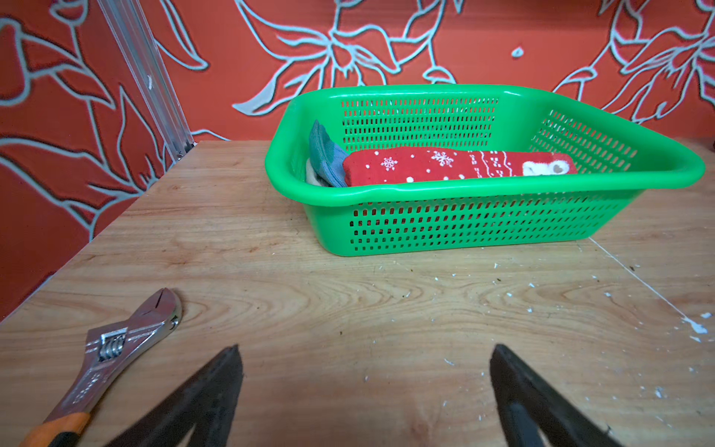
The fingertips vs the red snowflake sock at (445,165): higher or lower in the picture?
Lower.
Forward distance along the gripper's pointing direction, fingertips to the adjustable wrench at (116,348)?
Approx. 5.4 centimetres.
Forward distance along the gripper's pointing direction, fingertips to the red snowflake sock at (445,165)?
Approx. 17.4 centimetres.
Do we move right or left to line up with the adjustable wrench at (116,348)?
Left.
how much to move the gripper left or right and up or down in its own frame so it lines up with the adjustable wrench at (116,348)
17.0 centimetres left, 6.6 centimetres down.
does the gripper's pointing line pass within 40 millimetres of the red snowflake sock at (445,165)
No.
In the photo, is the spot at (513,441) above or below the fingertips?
Below.
